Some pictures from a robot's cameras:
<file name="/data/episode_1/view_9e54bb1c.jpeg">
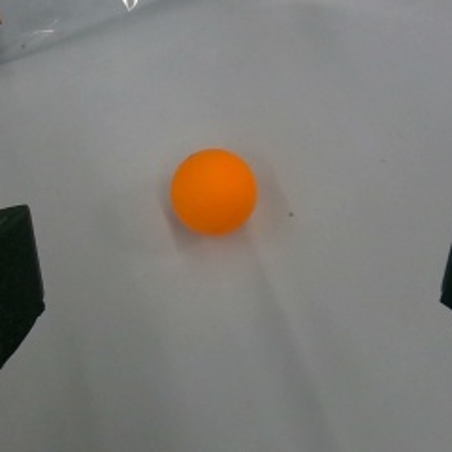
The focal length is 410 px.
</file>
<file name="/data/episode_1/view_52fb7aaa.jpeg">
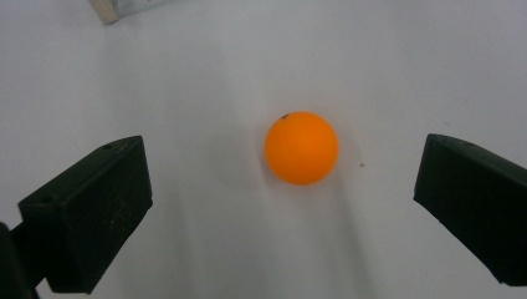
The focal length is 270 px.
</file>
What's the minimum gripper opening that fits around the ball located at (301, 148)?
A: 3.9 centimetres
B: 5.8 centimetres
A
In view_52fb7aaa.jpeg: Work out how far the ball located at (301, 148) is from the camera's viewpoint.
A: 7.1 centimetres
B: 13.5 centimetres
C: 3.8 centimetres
B
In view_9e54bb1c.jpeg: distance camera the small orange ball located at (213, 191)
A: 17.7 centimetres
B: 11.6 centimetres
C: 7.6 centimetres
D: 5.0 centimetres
A
